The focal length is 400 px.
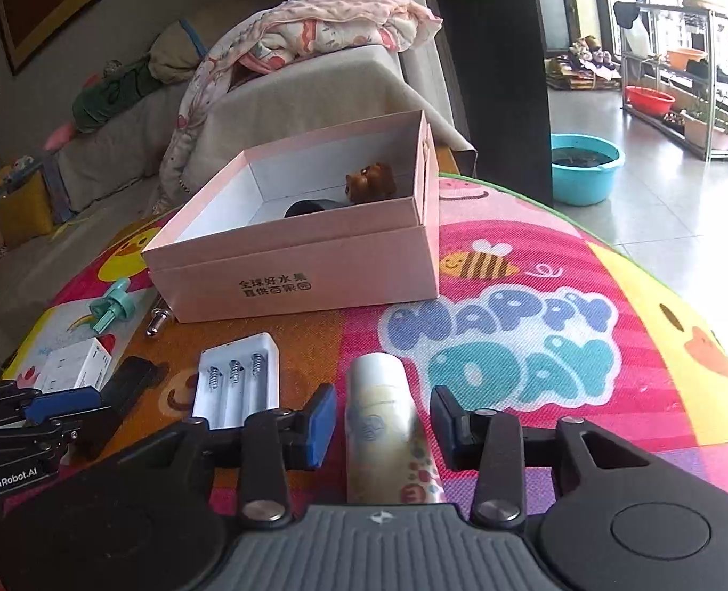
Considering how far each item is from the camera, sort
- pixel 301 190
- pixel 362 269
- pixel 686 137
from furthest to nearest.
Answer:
pixel 686 137, pixel 301 190, pixel 362 269

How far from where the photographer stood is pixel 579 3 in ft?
7.87

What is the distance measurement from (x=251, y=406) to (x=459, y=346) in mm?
115

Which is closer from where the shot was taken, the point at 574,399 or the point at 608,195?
the point at 574,399

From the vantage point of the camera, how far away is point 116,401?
225 millimetres

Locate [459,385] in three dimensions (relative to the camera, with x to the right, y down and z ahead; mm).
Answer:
(46, 43, 185)

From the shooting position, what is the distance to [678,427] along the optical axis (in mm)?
139

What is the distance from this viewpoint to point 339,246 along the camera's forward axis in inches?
8.77

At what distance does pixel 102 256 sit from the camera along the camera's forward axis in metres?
0.47

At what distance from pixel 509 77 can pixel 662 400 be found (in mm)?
963

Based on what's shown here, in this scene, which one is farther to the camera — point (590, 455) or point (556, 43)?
point (556, 43)

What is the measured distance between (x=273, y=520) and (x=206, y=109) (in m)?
0.60

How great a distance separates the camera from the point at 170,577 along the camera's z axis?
0.126 feet

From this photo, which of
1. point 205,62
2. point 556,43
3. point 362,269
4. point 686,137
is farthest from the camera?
point 556,43

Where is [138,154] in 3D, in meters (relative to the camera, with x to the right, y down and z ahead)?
(-0.774, -0.480, 1.141)

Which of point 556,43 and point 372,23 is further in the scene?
point 556,43

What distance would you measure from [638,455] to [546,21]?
3747mm

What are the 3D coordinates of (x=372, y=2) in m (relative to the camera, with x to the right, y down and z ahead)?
(0.007, -0.416, 0.454)

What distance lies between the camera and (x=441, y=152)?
1.463ft

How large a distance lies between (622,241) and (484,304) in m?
1.13

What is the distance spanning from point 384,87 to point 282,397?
39.1cm

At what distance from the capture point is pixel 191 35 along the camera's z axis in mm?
908

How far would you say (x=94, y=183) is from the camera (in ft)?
3.97
